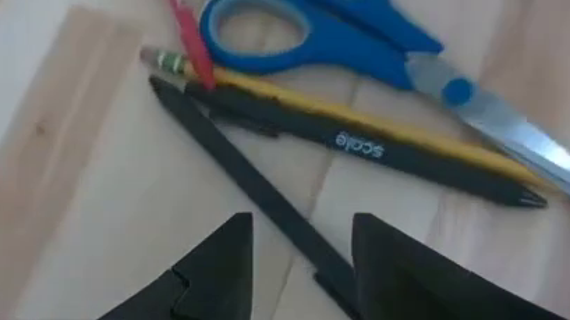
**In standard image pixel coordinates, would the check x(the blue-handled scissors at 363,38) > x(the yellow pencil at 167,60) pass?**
Yes.

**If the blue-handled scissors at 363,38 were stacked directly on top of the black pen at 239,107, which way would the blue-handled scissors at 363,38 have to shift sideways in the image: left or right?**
Left.

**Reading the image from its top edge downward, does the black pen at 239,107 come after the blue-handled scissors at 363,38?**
Yes.

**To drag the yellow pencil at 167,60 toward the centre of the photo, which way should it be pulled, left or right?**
Right.

